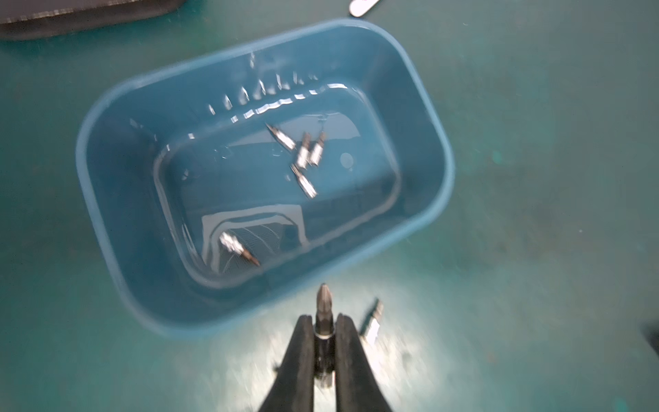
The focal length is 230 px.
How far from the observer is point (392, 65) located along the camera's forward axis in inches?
7.53

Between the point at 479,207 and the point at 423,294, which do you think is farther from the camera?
the point at 479,207

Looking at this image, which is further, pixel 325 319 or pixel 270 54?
pixel 270 54

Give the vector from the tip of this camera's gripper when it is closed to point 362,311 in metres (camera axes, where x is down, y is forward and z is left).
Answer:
(0.047, 0.122, -0.034)

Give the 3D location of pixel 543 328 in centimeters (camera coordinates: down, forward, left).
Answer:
(12.5, 24.1, -22.8)

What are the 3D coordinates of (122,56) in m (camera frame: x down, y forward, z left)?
(-0.127, 0.215, 0.191)

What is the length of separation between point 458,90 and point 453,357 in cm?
26.6

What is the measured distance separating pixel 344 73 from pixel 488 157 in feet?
0.597

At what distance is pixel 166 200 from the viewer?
0.201 metres

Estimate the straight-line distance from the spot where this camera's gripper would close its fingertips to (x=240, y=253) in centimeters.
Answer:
13.1

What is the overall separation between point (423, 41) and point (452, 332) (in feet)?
0.973

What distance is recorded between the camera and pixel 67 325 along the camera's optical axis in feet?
0.597

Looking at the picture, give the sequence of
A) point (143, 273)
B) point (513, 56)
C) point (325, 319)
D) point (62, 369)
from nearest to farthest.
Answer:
1. point (325, 319)
2. point (143, 273)
3. point (62, 369)
4. point (513, 56)

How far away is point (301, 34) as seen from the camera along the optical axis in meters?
0.172

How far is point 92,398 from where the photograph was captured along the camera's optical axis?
0.178 m

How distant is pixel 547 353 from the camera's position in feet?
0.782

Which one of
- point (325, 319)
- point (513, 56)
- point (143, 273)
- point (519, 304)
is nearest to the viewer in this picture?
point (325, 319)

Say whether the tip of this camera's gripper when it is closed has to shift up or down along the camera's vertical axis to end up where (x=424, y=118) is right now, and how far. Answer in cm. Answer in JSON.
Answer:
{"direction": "up", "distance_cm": 11.3}

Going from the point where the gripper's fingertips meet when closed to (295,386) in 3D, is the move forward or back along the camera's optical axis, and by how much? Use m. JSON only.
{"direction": "back", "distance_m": 0.034}

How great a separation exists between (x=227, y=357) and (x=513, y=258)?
0.297 meters

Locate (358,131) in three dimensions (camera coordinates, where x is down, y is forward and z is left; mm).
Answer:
(-66, 235, -32)

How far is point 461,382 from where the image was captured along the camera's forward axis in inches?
8.72

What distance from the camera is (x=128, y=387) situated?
0.598 feet

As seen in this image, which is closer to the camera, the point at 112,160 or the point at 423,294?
the point at 112,160

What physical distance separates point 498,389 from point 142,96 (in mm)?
386

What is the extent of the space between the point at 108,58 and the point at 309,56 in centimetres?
19.0

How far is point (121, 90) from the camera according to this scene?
0.487 ft
